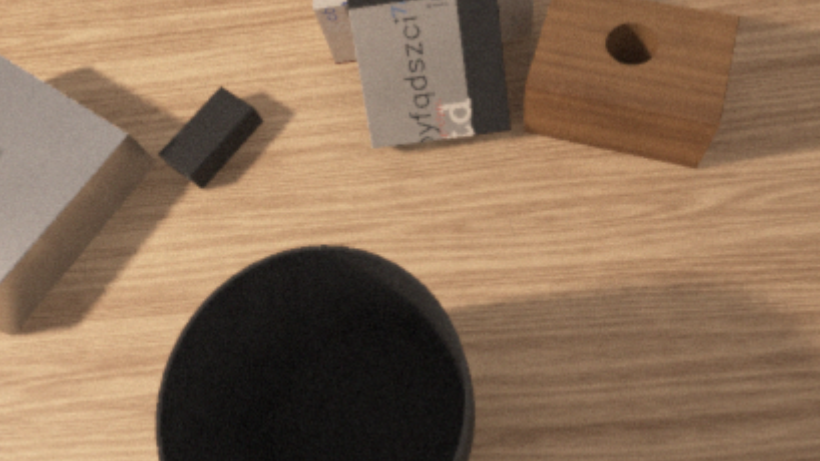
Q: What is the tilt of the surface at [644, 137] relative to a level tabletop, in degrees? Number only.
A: 90
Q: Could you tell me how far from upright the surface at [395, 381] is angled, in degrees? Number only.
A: 90
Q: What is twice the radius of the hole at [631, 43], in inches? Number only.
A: 0.8
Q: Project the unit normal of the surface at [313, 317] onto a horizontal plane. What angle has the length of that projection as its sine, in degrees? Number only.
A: 83
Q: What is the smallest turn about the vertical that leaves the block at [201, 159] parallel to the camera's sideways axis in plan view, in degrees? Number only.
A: 53
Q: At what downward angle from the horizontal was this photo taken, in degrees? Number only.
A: 68
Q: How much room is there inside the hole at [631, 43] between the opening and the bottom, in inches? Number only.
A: 1.1
